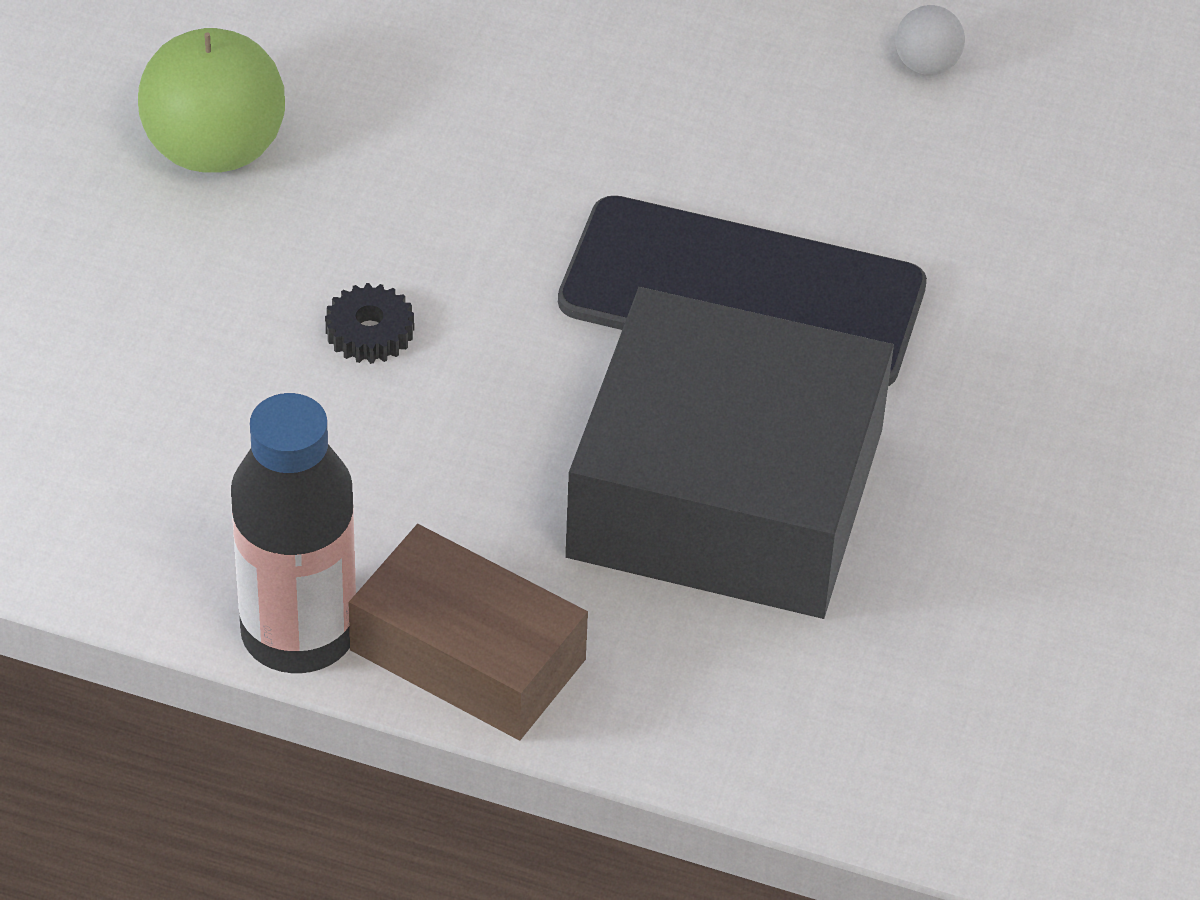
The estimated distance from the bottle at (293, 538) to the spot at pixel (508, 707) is 0.1 m.
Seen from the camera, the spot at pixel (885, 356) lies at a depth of 1.6 m.
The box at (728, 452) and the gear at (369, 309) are 0.2 m apart.
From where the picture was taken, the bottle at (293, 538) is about 1.5 m away.
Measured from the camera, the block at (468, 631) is 1.5 m away.
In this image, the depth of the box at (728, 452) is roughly 1.5 m.
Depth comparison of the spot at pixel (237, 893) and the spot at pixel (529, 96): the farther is the spot at pixel (237, 893).
